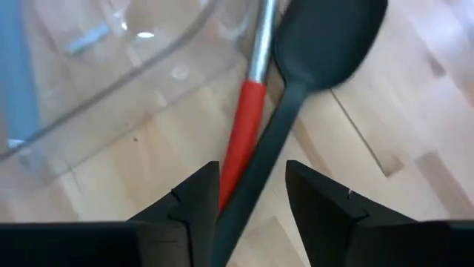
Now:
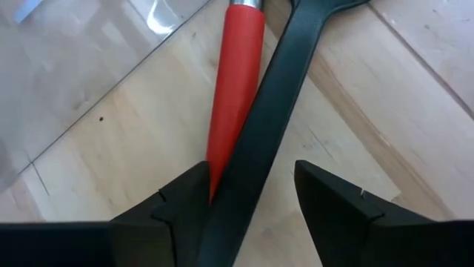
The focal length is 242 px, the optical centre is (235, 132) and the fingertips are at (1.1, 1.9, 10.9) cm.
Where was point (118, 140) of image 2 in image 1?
[148, 158]
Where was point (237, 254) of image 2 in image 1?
[232, 254]
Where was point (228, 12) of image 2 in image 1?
[244, 85]
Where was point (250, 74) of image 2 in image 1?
[254, 126]
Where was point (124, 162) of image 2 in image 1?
[152, 175]
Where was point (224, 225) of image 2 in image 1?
[230, 225]
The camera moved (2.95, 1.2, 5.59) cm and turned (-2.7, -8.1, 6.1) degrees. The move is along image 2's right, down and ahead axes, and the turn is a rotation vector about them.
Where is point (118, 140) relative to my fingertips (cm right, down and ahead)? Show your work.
In image 1: (148, 158)
Lens distortion: small
With the camera's turn undone = (148, 158) rotated by (2.7, 8.1, -6.1) degrees = (188, 153)
Disparity in x = 188 - 118 = 70 px
Pixels from centre = 188 - 235 = -47 px
Depth = (focal length × move right - pixels from centre × move ahead) / disparity = (242 × 2.95 - (-47) × 5.59) / 70 = (713.9 - (-262.73)) / 70 = 976.63 / 70 = 14.0 cm
Right of the camera = (x - centre x) × depth / focal length = (118 - 235) × 14.0 / 242 = -6.8 cm
Down from the camera = (y - centre y) × depth / focal length = (140 - 132) × 14.0 / 242 = 0.5 cm
From the fingertips = (right, down, depth) - fingertips = (-6.8, 0.5, 14.0) - (1.1, 1.9, 10.9) = (-7.9, -1.4, 3.1) cm
Would closing now pinch that exact spot? no
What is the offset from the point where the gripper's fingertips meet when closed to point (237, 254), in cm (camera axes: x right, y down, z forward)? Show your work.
In image 1: (232, 254)
Lens distortion: small
With the camera's turn undone = (232, 254) rotated by (2.7, 8.1, -6.1) degrees = (278, 239)
Disparity in x = 278 - 237 = 41 px
Pixels from centre = 278 - 235 = 43 px
Depth = (focal length × move right - pixels from centre × move ahead) / disparity = (242 × 2.95 - 43 × 5.59) / 41 = (713.9 - 240.37) / 41 = 473.53 / 41 = 11.5 cm
Right of the camera = (x - centre x) × depth / focal length = (237 - 235) × 11.5 / 242 = 0.1 cm
Down from the camera = (y - centre y) × depth / focal length = (254 - 132) × 11.5 / 242 = 5.8 cm
From the fingertips = (right, down, depth) - fingertips = (0.1, 5.8, 11.5) - (1.1, 1.9, 10.9) = (-1.0, 3.9, 0.6) cm
Would closing now pinch that exact spot? no
